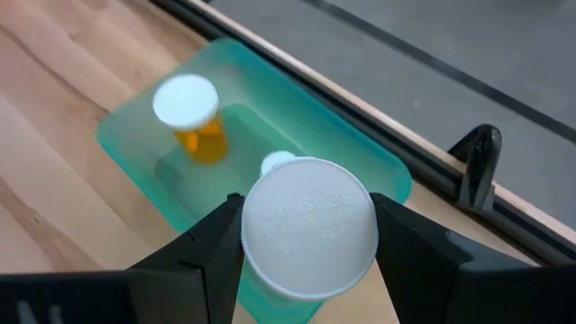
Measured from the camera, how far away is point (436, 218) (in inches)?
9.42

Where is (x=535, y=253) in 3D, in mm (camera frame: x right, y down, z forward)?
(185, 70, 214)

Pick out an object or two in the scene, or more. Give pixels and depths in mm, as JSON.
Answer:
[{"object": "medicine bottle", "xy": [308, 226], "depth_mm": 89}]

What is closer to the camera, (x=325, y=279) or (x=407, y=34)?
(x=325, y=279)

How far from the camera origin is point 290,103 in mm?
234

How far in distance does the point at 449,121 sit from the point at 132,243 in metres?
1.35

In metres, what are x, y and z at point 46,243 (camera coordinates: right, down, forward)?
(-0.187, 0.066, 0.225)

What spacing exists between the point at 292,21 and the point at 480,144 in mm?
1493

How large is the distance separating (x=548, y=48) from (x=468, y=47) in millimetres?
404

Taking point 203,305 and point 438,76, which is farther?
point 438,76

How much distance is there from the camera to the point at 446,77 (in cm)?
137.4

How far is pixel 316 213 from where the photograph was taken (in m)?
0.09

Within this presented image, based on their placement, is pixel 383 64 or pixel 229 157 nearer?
pixel 229 157

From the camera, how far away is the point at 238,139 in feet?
0.88

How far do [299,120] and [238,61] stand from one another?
0.07 meters

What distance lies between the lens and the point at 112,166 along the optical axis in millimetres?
255

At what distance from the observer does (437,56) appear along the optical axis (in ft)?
4.72

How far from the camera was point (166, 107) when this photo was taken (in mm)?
199
